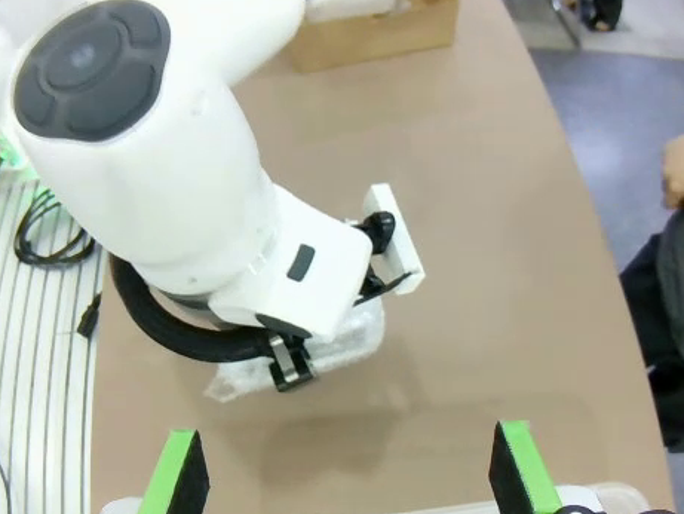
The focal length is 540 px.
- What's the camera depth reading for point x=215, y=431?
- Around 0.504 m.
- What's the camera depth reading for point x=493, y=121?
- Around 0.696 m.
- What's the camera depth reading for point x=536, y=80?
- Around 0.739 m.
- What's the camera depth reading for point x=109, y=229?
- Around 0.220 m.
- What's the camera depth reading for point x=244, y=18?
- Around 0.205 m.
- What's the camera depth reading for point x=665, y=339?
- Around 0.725 m.
